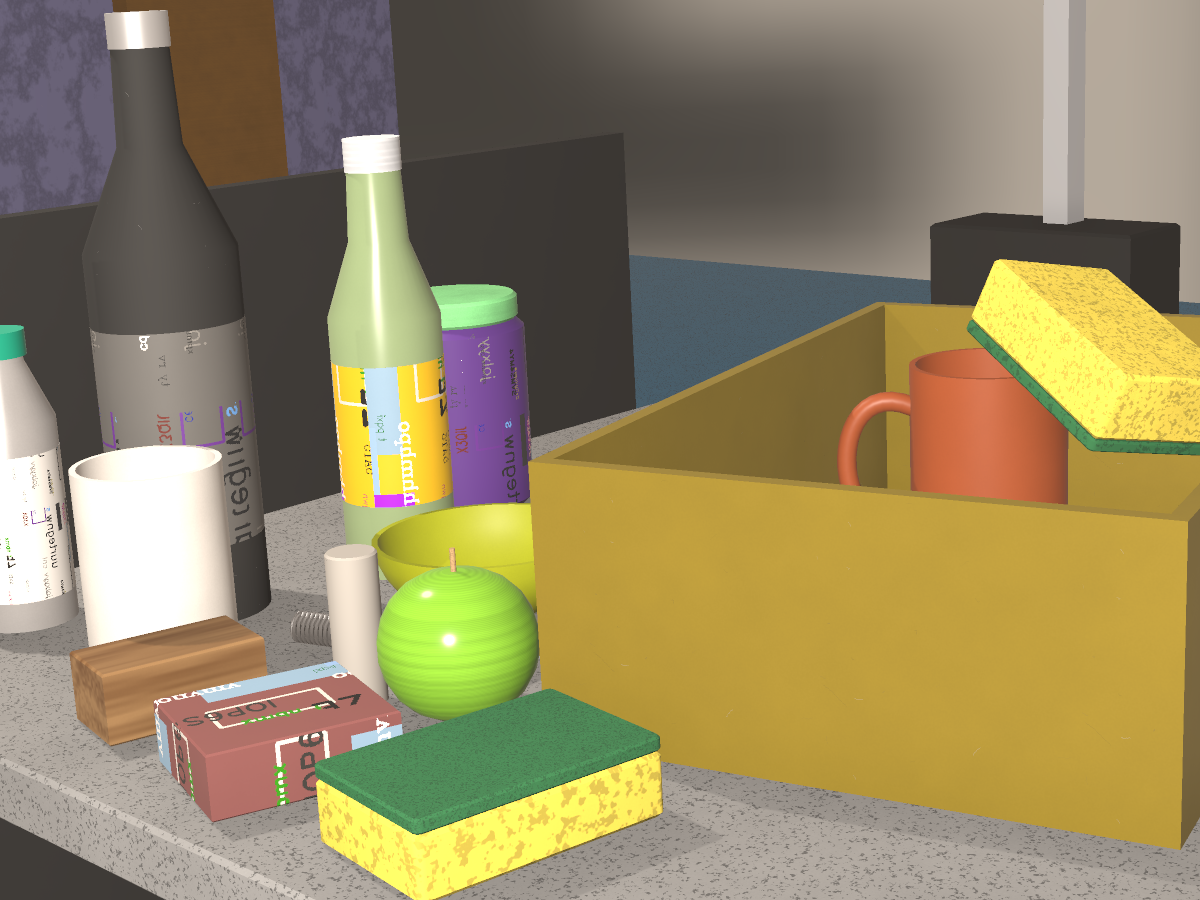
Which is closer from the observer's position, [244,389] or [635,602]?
[635,602]

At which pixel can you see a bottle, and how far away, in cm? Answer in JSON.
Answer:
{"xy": [386, 356], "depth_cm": 101.4}

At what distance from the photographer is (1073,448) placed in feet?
3.48

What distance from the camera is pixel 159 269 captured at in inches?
36.86

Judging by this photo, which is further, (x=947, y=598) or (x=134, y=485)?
(x=134, y=485)

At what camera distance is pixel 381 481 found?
1.03 metres

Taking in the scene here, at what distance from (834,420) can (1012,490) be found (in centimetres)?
12.6

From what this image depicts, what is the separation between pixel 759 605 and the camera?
74.8cm

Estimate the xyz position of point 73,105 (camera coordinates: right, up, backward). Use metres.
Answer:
(-1.345, 0.880, -5.006)

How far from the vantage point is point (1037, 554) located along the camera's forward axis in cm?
68.8

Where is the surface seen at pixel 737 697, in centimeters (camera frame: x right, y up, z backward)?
(5.4, -9.6, -76.3)

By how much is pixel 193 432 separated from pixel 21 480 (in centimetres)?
9.2

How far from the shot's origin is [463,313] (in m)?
1.12

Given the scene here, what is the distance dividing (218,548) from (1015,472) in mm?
380

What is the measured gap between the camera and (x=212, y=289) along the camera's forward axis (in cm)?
95.1

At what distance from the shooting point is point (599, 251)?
1686 mm

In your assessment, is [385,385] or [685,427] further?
[385,385]

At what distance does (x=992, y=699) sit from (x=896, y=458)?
1.357 feet
